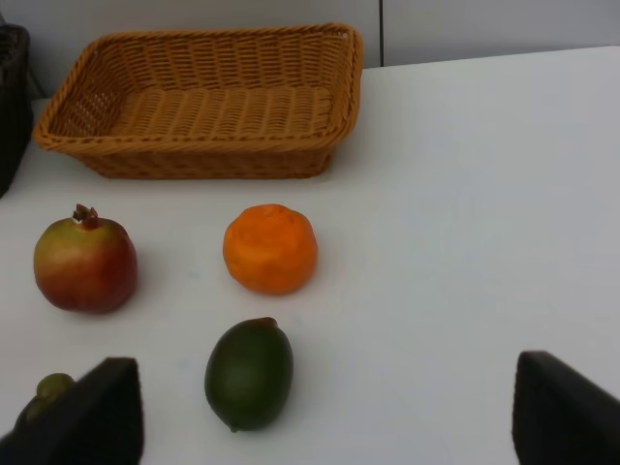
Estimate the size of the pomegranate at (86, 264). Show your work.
True size ~ 7.9 cm
Edges: (55, 223), (117, 306)
Apparent size = sqrt((117 - 55)**2 + (306 - 223)**2) = 104 px
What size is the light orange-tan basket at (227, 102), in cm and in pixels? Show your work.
True size ~ 29.9 cm
Edges: (44, 112), (358, 99)
Apparent size = sqrt((358 - 44)**2 + (112 - 99)**2) = 314 px
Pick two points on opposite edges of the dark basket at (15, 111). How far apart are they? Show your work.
True size ~ 16.1 cm
Edges: (16, 26), (16, 170)
Apparent size = 170 - 26 = 144 px
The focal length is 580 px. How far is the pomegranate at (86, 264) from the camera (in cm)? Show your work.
Depth = focal length * true size / apparent size = 580 * 7.9 / 104 = 44.1 cm
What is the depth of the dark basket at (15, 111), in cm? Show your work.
Depth = focal length * true size / apparent size = 580 * 16.1 / 144 = 64.8 cm
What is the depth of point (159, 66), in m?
0.66
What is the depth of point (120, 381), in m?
0.11
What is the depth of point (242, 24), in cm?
68.3
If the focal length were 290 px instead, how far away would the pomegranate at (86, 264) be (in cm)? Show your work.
Depth = focal length * true size / apparent size = 290 * 7.9 / 104 = 22.0 cm
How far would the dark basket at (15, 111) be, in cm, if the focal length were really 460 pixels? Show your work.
Depth = focal length * true size / apparent size = 460 * 16.1 / 144 = 51.4 cm
